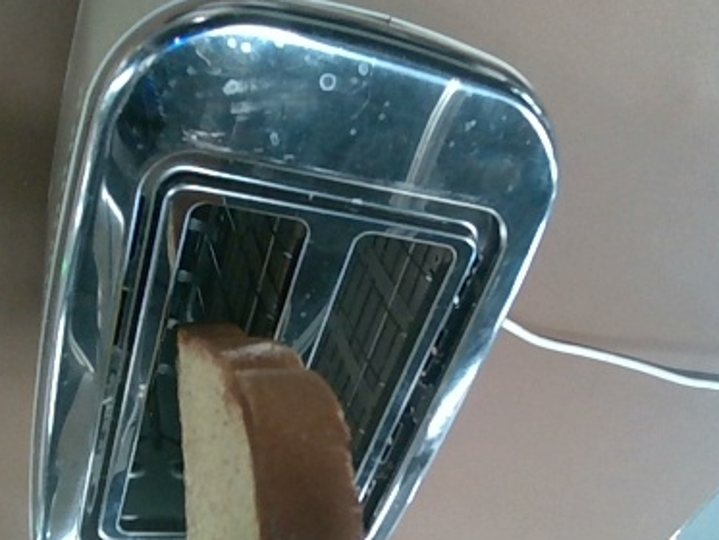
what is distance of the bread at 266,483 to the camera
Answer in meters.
Its depth is about 0.129 m.

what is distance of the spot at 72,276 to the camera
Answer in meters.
Its depth is about 0.216 m.

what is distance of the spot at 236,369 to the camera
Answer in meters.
Its depth is about 0.152 m.

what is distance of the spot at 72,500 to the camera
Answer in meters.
Its depth is about 0.256 m.

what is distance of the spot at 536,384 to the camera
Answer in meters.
Its depth is about 0.567 m.

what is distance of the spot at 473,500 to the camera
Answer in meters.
Its depth is about 0.617 m.

